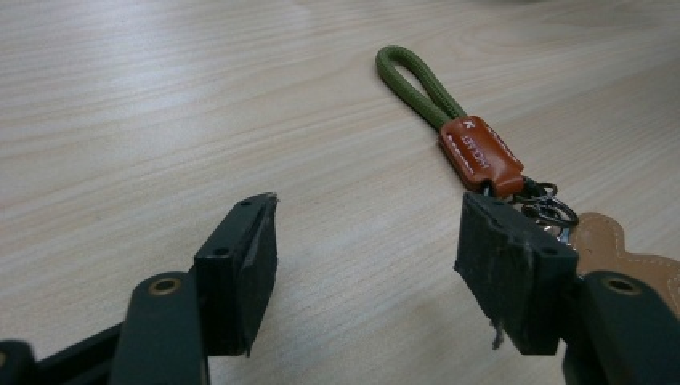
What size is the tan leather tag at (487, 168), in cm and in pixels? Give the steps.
Physical size: about 4.1 cm
Opposite edges: (449, 122), (509, 194)
Size in the image = sqrt((509 - 449)^2 + (194 - 122)^2) = 94 px
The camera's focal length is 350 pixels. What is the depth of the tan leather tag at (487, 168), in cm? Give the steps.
Depth = focal length * physical size / size in the image = 350 * 4.1 / 94 = 15.3 cm
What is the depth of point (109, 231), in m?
0.115
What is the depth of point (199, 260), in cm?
6.6
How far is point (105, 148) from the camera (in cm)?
13.5
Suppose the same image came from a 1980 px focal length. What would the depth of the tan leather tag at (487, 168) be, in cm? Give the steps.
Depth = focal length * physical size / size in the image = 1980 * 4.1 / 94 = 86.4 cm
